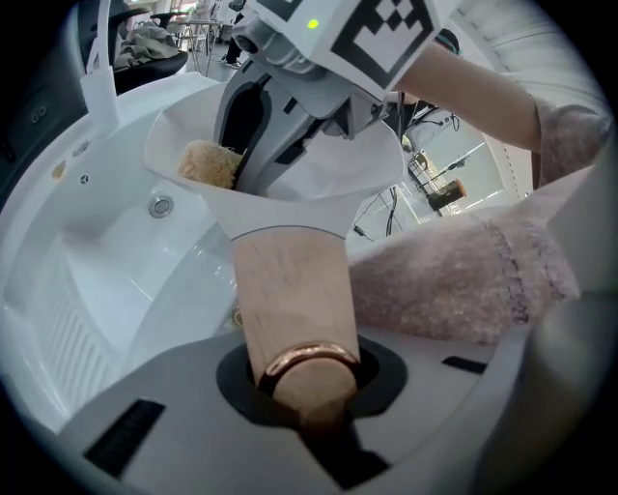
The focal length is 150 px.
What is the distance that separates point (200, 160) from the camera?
88 millimetres

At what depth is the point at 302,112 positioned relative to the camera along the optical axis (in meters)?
0.066

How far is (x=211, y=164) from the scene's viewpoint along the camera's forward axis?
0.095 m

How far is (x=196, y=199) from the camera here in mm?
290

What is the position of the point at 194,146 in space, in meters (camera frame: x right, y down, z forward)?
(-0.092, -0.081, 0.085)

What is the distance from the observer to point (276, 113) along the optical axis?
0.073m

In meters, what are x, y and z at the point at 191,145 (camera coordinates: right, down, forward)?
(-0.095, -0.082, 0.085)

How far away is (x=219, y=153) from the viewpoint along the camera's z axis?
0.099 metres

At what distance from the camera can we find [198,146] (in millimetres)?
87

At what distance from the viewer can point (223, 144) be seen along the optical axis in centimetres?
11.2

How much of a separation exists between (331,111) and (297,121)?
2.2 centimetres

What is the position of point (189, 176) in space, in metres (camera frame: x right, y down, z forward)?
(-0.088, -0.052, 0.084)

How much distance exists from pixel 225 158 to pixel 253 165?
0.108 ft

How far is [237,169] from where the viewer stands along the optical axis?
106 mm
